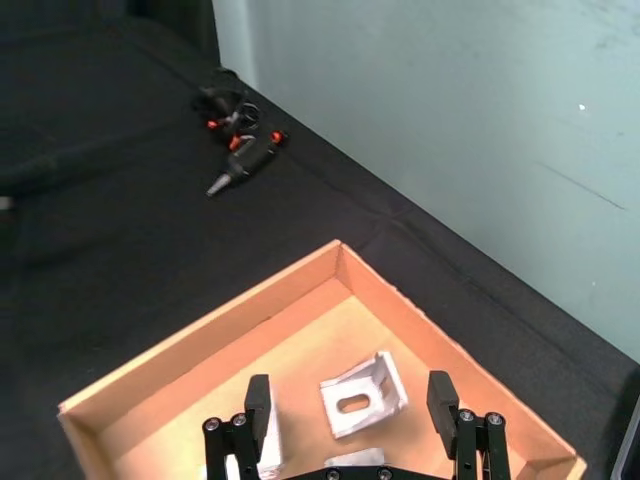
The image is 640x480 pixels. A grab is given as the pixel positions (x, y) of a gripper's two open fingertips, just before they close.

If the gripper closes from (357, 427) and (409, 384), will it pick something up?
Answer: Yes

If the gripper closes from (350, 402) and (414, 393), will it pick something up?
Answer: Yes

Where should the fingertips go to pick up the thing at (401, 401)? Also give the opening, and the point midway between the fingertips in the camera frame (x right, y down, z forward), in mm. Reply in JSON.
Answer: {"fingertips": [[323, 376], [424, 408]], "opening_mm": 67, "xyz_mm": [34, 97, 250]}

